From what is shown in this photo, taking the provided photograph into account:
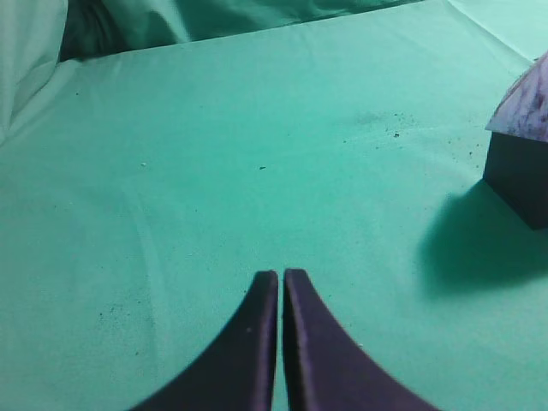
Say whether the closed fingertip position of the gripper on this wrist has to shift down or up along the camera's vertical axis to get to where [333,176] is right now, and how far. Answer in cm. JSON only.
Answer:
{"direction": "up", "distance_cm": 4.4}

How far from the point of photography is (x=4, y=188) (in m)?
0.420

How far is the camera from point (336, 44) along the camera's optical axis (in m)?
0.571

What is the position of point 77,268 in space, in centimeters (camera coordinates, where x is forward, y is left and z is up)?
(32.9, 15.2, -6.0)

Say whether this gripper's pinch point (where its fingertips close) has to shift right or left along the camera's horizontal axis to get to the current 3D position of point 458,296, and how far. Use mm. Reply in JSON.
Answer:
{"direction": "right", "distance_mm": 110}

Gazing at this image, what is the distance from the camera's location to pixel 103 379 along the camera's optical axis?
255 mm

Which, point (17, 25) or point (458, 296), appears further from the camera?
point (17, 25)

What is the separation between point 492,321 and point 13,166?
46.2 centimetres

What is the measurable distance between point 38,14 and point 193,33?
0.215m

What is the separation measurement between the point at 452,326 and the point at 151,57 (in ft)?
1.807

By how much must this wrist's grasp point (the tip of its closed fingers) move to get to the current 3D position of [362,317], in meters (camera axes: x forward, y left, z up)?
(0.137, -0.052, -0.045)

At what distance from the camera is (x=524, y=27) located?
0.523m

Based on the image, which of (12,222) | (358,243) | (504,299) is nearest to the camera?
(504,299)

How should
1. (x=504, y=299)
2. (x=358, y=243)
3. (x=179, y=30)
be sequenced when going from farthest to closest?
(x=179, y=30) → (x=358, y=243) → (x=504, y=299)

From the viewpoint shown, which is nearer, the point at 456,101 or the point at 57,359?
the point at 57,359

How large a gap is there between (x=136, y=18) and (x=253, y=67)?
0.723 feet

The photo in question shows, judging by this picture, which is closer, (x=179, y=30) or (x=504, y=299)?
(x=504, y=299)

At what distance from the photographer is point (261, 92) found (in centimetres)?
50.2

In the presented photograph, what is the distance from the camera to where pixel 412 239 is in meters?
0.298

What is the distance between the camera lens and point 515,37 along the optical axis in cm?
50.7

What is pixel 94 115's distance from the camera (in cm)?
51.5

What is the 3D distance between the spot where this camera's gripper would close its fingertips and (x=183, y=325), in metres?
0.174

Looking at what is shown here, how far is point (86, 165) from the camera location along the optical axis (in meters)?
0.434

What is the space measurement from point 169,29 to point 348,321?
554mm

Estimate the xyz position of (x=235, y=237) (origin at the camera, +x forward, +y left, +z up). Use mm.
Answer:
(327, 30, -36)

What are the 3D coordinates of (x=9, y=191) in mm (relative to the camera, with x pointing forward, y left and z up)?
(417, 259, 0)

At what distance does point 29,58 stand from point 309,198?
452 mm
